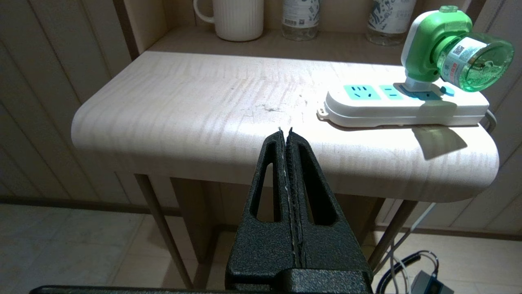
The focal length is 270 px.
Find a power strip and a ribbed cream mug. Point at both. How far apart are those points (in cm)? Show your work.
Power strip: pixel (361, 105), depth ≈ 27.1 cm
Ribbed cream mug: pixel (236, 19), depth ≈ 45.8 cm
Gap across the image ≈ 23.2 cm
Depth gap = 45.8 - 27.1 = 18.7 cm
Distance = sqrt(gap across the image^2 + depth gap^2) = sqrt(23.2^2 + 18.7^2) = 29.8 cm
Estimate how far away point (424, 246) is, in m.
1.06
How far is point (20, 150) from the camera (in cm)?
97.6
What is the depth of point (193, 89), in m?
0.35
